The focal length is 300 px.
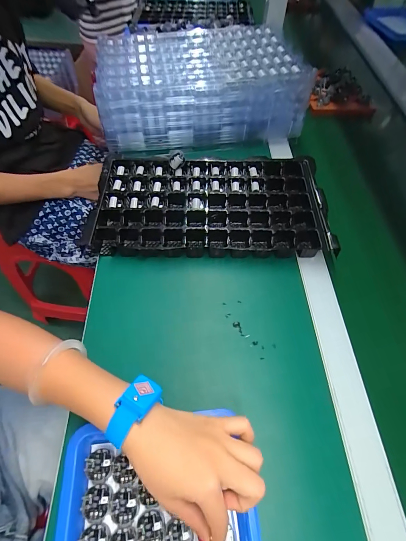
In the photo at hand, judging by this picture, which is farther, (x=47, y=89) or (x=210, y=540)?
(x=47, y=89)

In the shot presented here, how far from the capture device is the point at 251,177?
500mm

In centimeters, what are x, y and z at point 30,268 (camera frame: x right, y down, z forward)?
(-59.3, -0.6, 102.1)

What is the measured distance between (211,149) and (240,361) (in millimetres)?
410

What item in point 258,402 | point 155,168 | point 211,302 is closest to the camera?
point 258,402

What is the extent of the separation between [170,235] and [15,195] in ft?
1.250

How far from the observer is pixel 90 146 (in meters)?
0.721

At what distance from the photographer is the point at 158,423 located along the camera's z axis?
0.256 metres

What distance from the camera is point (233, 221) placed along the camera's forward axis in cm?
46.8

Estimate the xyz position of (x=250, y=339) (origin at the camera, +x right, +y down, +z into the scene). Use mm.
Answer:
(61, 88, 376)

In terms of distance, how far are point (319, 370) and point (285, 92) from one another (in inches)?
18.46

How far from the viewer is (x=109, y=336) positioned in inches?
15.84

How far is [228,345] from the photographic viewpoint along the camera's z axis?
1.239ft

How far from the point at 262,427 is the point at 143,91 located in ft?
1.697

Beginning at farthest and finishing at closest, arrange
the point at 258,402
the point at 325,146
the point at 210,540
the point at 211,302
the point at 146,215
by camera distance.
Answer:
the point at 325,146 → the point at 146,215 → the point at 211,302 → the point at 258,402 → the point at 210,540

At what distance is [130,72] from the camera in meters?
0.514

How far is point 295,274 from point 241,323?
0.365 feet

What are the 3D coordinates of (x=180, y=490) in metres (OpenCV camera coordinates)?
(-0.017, 0.172, 0.230)

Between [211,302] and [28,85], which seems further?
[28,85]

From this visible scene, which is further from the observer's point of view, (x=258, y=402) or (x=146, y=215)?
(x=146, y=215)

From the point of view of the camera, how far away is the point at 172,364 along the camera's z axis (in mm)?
379

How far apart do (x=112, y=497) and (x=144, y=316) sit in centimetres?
20.0

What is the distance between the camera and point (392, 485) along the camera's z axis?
0.967 ft
